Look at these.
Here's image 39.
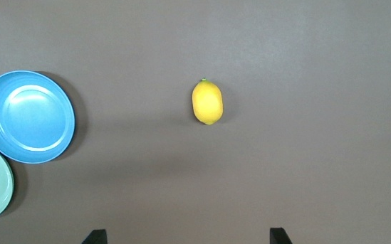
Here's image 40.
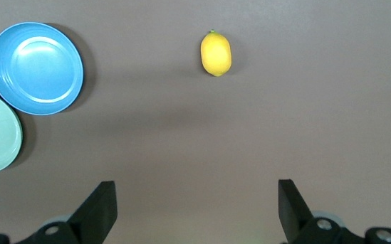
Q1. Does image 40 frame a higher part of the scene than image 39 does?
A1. no

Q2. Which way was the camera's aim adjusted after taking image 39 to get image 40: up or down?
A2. down

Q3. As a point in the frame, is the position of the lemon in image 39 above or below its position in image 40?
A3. below

